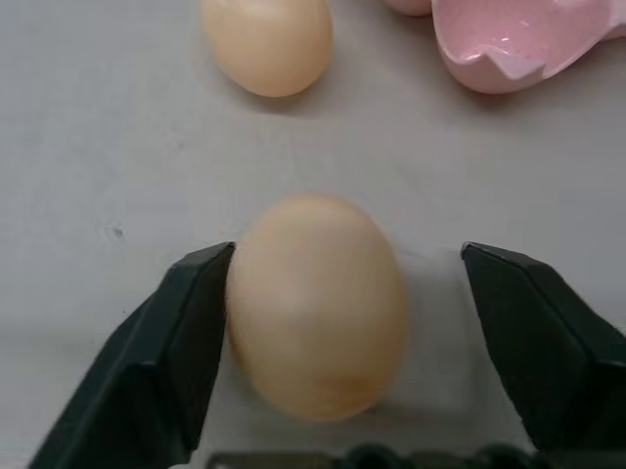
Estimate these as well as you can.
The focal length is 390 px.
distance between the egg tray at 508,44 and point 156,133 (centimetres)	11.7
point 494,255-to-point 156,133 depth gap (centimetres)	3.4
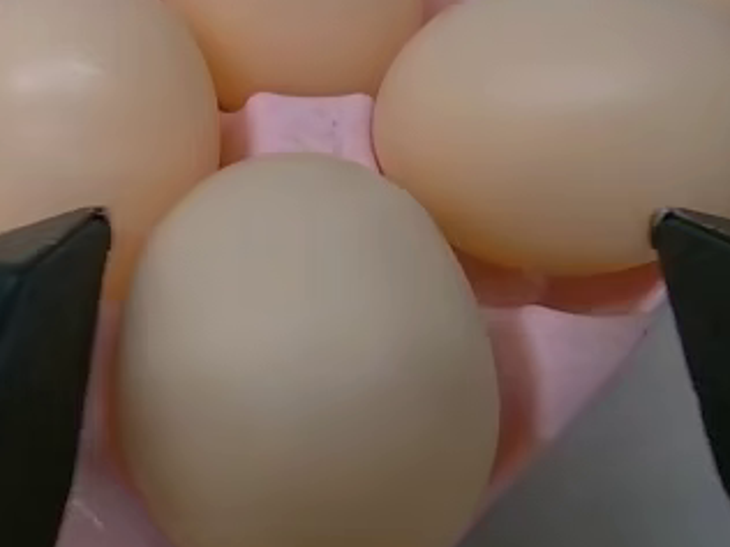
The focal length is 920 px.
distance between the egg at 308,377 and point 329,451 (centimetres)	0.7
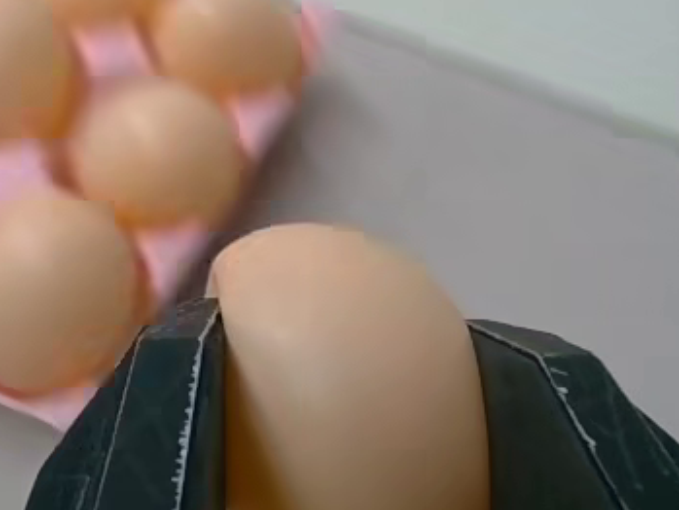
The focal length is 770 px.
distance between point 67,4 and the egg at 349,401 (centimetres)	16.5
